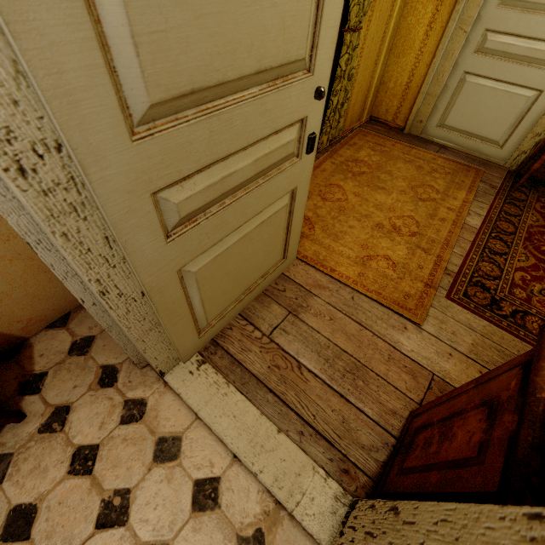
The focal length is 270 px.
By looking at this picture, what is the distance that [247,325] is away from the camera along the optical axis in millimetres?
1815

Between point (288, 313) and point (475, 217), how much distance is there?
7.32 ft

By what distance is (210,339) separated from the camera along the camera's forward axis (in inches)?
67.0

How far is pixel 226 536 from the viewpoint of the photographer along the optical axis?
3.86 ft

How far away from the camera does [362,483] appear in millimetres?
1320

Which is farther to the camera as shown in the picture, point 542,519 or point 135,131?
point 135,131

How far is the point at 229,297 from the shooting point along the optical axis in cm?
160

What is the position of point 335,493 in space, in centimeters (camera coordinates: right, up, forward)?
(29, -103, 127)

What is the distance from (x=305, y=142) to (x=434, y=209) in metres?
2.00

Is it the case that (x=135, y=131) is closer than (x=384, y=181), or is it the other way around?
(x=135, y=131)

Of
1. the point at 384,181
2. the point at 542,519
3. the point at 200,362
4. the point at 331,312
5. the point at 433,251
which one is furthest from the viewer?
the point at 384,181

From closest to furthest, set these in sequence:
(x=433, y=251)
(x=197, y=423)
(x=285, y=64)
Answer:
(x=285, y=64)
(x=197, y=423)
(x=433, y=251)

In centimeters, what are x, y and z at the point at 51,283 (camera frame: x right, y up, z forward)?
(-131, -7, 161)

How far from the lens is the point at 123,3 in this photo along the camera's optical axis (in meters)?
0.54

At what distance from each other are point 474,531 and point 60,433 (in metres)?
1.72

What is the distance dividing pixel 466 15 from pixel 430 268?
2.85 m

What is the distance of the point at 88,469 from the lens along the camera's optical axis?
129 cm

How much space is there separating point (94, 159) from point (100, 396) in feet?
4.51

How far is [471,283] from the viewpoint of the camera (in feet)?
7.03

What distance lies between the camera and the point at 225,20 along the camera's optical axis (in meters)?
0.72

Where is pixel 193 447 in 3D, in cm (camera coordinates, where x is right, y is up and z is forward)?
(-40, -88, 137)

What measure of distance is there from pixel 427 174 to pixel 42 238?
11.7 feet
